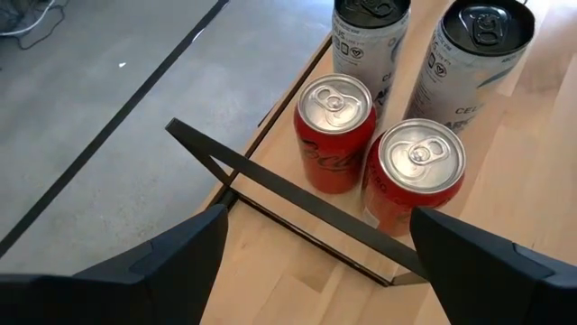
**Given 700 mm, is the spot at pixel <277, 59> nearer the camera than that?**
no

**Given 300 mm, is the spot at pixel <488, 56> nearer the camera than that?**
yes

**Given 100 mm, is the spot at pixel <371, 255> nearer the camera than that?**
no

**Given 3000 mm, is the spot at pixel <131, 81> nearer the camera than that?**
yes

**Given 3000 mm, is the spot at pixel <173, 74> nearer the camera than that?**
yes

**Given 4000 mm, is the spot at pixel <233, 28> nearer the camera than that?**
yes

